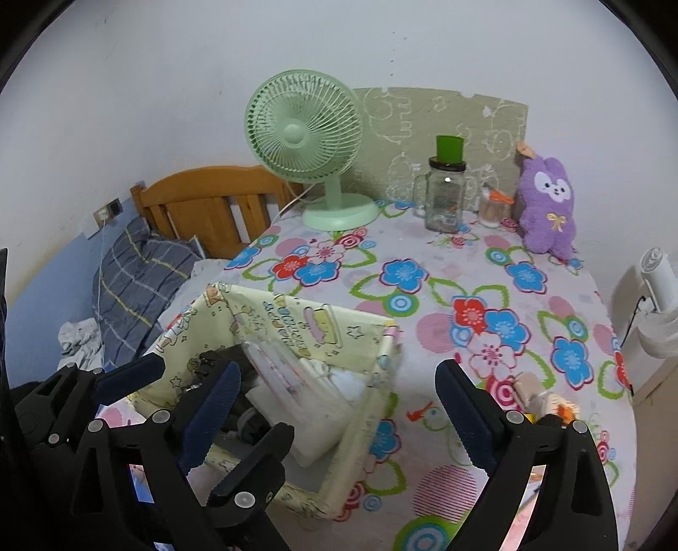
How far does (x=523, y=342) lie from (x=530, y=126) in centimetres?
46.7

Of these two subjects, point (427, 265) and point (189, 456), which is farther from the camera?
point (427, 265)

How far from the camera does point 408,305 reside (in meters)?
0.346

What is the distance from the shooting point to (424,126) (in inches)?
18.68

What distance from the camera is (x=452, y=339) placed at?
292 mm

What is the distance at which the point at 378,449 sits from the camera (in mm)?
208

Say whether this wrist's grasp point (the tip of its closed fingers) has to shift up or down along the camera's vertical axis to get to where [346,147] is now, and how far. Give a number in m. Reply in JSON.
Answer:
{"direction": "up", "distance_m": 0.273}

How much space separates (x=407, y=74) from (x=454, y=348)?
54.7 cm

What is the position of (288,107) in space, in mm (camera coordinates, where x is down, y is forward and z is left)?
(-293, 337, 77)

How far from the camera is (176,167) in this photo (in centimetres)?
79.4

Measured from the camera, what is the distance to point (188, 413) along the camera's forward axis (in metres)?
0.072

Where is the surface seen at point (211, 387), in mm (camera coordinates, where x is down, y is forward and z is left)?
(37, 88, 48)

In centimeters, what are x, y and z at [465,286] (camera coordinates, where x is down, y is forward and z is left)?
(-0.5, 35.9, -19.3)

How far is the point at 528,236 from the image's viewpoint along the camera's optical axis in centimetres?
40.5

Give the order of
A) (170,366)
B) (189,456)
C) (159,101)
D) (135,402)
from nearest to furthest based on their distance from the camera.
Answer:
(189,456), (135,402), (170,366), (159,101)

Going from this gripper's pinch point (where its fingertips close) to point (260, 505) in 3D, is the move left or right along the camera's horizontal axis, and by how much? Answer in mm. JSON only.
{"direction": "left", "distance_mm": 28}

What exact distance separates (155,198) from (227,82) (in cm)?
66.0

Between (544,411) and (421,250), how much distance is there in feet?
1.108

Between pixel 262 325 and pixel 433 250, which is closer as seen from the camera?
pixel 262 325

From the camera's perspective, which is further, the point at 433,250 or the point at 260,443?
the point at 433,250

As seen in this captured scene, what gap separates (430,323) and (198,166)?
895 millimetres

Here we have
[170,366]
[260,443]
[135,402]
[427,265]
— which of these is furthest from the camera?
[427,265]

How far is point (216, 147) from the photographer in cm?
68.5

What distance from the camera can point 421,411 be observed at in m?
0.232

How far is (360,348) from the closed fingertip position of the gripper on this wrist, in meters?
0.100

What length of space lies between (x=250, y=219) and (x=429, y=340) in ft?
2.322

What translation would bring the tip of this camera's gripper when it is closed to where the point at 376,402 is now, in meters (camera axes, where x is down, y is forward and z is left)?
(0.039, 0.034, -0.026)
